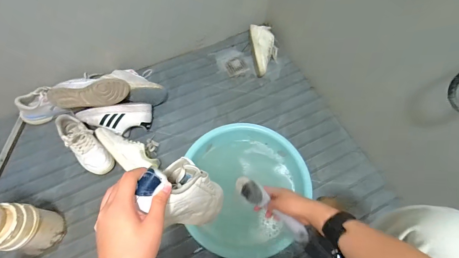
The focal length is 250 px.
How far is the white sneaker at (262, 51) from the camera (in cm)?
103.6
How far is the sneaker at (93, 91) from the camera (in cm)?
86.4
